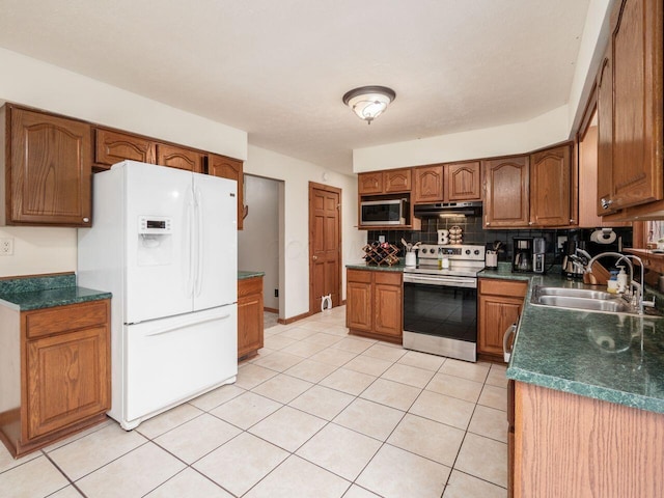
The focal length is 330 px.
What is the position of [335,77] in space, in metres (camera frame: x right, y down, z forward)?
(0.03, -1.27, 2.45)

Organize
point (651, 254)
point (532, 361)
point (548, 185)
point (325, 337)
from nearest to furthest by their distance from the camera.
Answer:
point (532, 361) < point (651, 254) < point (548, 185) < point (325, 337)

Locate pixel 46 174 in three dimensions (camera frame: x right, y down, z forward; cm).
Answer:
(-185, -48, 215)

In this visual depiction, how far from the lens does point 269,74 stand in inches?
94.6

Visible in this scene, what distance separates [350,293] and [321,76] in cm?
246

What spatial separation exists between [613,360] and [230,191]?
257cm

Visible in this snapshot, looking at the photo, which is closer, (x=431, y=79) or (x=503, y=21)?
(x=503, y=21)

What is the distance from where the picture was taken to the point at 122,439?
2.04m

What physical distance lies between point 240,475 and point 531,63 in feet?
10.2

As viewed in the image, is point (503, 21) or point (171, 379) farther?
point (171, 379)

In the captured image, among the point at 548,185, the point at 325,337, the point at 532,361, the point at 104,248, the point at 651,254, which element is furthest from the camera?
the point at 325,337

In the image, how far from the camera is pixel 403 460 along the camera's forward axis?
1.86m

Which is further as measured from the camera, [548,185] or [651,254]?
[548,185]

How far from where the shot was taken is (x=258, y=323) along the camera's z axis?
3.39 metres

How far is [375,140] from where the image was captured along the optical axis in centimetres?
399

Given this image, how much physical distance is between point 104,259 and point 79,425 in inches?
41.9

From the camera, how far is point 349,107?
2.97 m

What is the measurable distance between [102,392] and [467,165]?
3.79 m

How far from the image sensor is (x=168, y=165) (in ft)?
9.38

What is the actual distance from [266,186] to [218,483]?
4.36 metres

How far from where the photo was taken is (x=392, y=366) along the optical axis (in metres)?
3.17

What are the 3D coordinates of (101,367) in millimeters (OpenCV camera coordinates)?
(-1519, 782, 2186)

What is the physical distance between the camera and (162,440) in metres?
2.03
